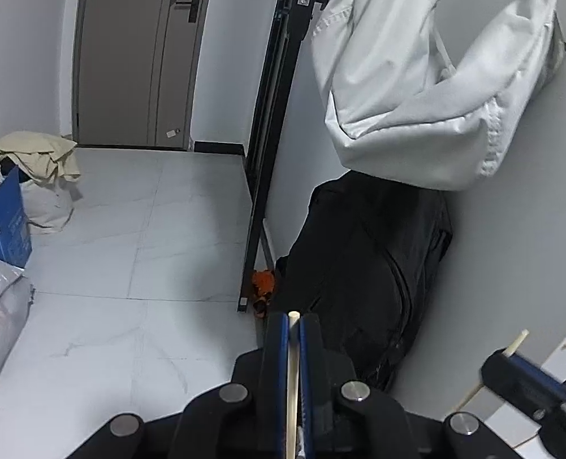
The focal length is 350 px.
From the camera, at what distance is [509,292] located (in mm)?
290

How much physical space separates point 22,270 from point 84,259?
27.1 centimetres

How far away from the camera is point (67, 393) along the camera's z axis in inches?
27.17

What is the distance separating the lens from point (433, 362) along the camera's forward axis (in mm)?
393

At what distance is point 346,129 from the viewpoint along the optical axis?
277 mm

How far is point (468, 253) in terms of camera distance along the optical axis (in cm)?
35.1

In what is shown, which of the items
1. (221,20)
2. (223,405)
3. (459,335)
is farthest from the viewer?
(221,20)

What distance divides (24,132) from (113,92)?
88.8 cm

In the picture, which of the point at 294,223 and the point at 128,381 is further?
the point at 294,223

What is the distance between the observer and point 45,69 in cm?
142.7

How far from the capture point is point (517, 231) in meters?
0.28

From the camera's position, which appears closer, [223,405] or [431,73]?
[223,405]

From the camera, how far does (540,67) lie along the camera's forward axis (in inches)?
7.25

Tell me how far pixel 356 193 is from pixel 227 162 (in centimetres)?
176.1

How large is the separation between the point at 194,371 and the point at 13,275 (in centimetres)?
63.6

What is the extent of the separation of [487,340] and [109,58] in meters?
2.21

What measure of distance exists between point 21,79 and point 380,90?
172.3 centimetres

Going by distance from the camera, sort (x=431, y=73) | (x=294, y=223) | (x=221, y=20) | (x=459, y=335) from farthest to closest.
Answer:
(x=221, y=20), (x=294, y=223), (x=459, y=335), (x=431, y=73)

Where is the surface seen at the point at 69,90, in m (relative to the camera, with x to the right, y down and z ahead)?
(-1.305, -0.862, 1.718)

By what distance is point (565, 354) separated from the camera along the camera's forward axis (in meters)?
0.26

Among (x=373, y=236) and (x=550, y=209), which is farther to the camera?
(x=373, y=236)

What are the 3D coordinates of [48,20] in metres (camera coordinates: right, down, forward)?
(-1.246, -1.119, 1.281)

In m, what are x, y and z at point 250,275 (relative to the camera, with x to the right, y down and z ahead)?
(-0.095, 0.134, 0.999)
